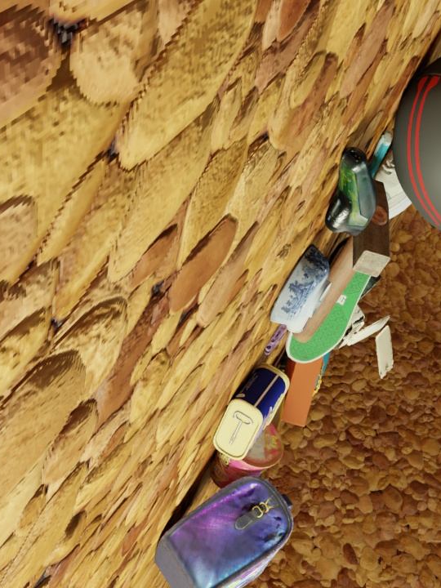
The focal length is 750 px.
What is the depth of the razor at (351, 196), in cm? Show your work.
Edges: (360, 149), (338, 232)
Physical span parallel to the image plane ~ 9.7 cm
Span in pixels = sqrt((360 - 338)**2 + (232 - 149)**2) = 86 px
Distance from the camera = focal length * physical span / span in pixels = 750 * 9.7 / 86 = 84.6 cm
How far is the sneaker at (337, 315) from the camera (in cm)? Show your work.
Edges: (371, 277), (293, 361)
Physical span parallel to the image plane ~ 19.0 cm
Span in pixels = sqrt((371 - 293)**2 + (361 - 277)**2) = 115 px
Distance from the camera = focal length * physical span / span in pixels = 750 * 19.0 / 115 = 123.9 cm
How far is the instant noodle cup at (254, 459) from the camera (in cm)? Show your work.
Edges: (212, 480), (281, 440)
Physical span parallel to the image plane ~ 12.8 cm
Span in pixels = sqrt((281 - 212)**2 + (480 - 440)**2) = 80 px
Distance from the camera = focal length * physical span / span in pixels = 750 * 12.8 / 80 = 120.0 cm
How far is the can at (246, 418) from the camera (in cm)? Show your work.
Edges: (277, 368), (226, 457)
Physical span parallel to the image plane ~ 14.8 cm
Span in pixels = sqrt((277 - 226)**2 + (457 - 368)**2) = 103 px
Distance from the camera = focal length * physical span / span in pixels = 750 * 14.8 / 103 = 107.8 cm
